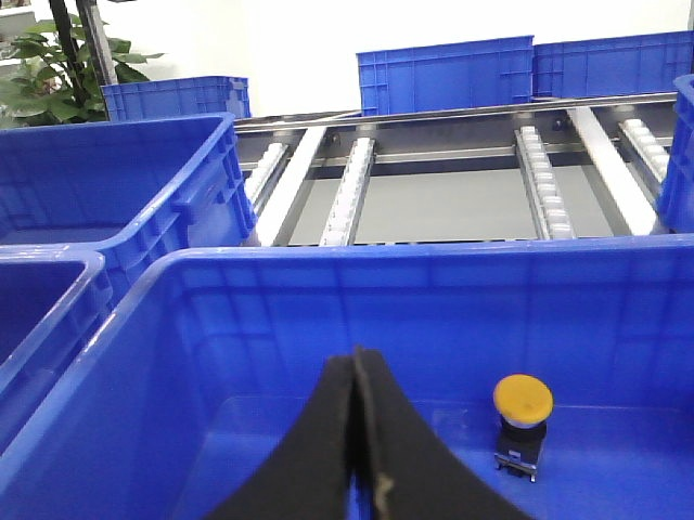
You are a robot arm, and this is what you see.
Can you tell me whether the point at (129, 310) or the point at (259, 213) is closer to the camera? The point at (129, 310)
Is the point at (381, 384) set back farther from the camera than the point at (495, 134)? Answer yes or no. No
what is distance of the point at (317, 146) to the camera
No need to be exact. 975 millimetres
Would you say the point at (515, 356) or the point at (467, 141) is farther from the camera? The point at (467, 141)
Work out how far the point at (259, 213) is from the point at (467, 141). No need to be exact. 441 millimetres
